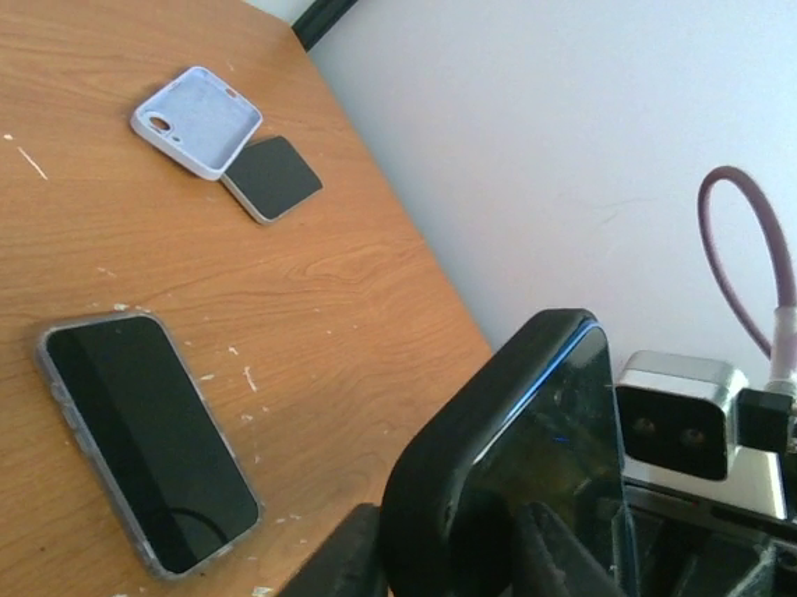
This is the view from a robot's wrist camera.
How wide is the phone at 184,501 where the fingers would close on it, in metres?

0.073

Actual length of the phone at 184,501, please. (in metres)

0.152

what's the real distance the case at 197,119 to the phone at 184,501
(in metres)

0.349

